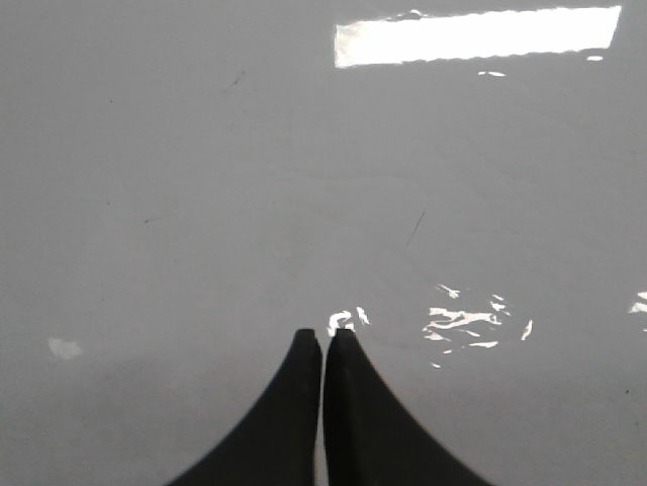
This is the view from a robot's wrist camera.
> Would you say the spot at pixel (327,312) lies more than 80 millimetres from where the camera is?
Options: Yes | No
Yes
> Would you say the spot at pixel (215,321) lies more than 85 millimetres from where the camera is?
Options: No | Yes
Yes
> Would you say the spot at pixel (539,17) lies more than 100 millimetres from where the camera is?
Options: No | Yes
Yes
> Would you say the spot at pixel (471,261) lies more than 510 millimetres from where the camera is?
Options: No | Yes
No
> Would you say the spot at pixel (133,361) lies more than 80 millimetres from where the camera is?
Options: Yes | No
Yes
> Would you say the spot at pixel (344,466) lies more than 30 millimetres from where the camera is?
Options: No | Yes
Yes
